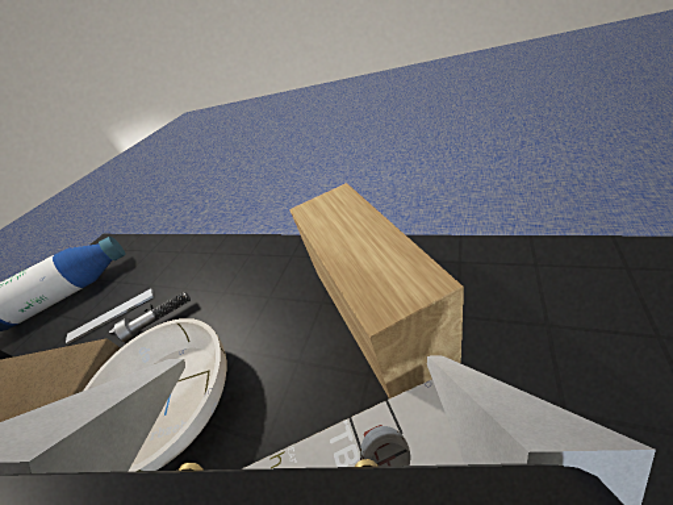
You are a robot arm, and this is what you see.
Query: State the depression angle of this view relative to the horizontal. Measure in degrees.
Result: around 41 deg
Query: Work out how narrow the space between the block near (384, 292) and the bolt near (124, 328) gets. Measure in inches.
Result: around 5.2 inches
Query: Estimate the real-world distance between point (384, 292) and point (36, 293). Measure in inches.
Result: around 16.6 inches
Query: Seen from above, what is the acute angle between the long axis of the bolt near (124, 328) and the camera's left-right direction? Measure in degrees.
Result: around 31 deg
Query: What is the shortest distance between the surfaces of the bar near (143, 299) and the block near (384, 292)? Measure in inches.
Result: around 7.7 inches
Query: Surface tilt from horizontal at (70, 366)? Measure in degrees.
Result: around 0 deg
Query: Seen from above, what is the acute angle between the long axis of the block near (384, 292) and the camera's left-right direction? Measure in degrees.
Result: around 66 deg
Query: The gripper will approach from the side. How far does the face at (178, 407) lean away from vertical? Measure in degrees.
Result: around 90 deg
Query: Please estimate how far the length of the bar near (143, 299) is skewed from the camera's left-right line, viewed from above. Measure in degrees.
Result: around 30 deg
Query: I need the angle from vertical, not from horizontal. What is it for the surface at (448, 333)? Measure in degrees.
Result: around 0 deg
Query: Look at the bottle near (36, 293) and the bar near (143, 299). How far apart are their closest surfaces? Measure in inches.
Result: around 2.7 inches
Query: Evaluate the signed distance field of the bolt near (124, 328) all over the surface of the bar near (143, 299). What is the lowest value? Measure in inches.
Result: around 1.5 inches
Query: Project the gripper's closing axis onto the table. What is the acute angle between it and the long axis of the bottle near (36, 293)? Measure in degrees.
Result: around 34 deg
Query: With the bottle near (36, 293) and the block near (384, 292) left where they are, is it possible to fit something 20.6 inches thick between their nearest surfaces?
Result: nope
